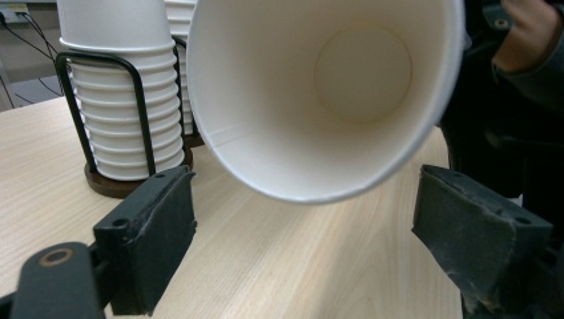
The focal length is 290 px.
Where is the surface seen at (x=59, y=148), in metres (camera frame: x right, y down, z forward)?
(-0.265, -0.014, 0.340)

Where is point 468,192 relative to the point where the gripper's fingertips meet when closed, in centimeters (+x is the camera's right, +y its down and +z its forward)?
(3.9, 0.1, -3.8)

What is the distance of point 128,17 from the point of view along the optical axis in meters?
0.217

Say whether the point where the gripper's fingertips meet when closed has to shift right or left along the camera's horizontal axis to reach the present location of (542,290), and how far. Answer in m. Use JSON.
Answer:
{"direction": "right", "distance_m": 0.043}

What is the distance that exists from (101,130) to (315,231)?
0.207m

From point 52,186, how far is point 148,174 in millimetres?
98

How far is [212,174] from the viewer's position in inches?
12.50

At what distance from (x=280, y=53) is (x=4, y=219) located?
0.268 meters

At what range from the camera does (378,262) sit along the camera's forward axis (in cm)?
23.0

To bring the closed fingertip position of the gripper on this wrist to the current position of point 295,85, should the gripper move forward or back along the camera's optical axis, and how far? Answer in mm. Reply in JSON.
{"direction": "forward", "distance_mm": 53}

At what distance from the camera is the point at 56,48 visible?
151.7 centimetres

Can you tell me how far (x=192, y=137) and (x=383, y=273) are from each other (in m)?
0.262

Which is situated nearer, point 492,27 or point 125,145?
point 492,27

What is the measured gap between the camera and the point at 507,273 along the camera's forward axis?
0.061 m

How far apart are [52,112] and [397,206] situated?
49.2 cm

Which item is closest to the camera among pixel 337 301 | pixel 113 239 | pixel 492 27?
pixel 113 239

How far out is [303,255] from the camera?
23.1 cm

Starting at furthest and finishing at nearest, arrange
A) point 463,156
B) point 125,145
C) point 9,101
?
point 9,101 → point 125,145 → point 463,156

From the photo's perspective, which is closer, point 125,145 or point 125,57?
point 125,57

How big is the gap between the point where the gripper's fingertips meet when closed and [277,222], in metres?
0.156

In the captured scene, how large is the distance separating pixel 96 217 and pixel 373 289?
23.5cm

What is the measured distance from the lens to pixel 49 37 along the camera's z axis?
147.4 centimetres

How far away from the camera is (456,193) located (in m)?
0.077

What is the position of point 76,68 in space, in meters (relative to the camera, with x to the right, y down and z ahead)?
(-0.164, -0.073, 0.228)

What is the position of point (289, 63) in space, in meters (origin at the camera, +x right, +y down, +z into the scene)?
(0.004, -0.054, 0.162)

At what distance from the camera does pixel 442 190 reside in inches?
3.26

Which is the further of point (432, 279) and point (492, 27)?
point (432, 279)
